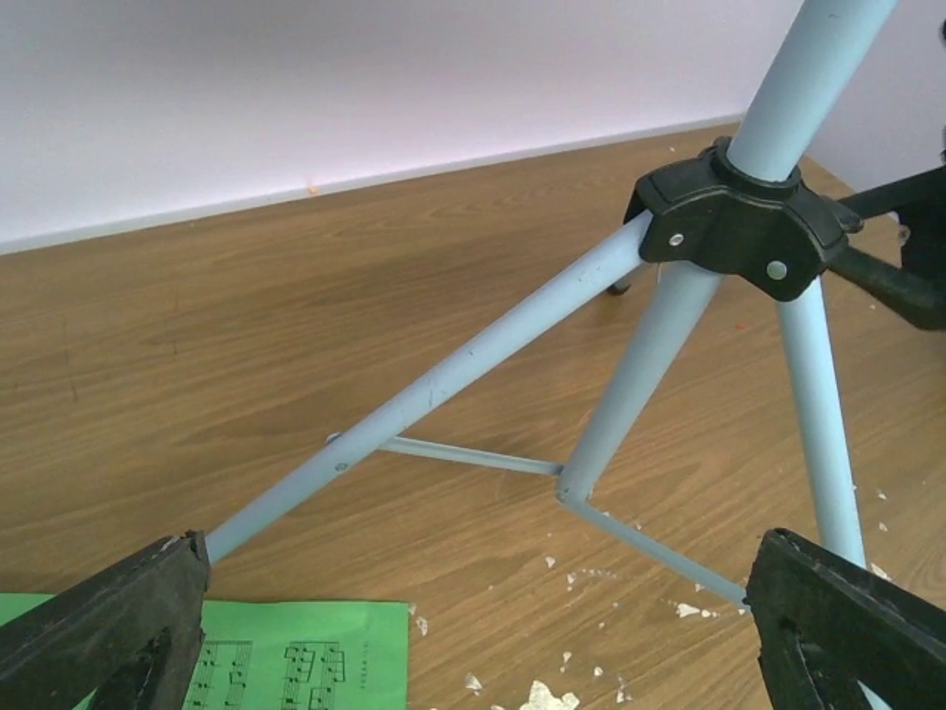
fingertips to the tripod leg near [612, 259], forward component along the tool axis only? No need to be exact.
It's 10 centimeters.
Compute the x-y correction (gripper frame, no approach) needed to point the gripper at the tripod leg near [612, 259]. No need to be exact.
It's 4 centimeters right and 2 centimeters up.
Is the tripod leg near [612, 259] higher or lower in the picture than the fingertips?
The tripod leg near [612, 259] is higher in the picture.
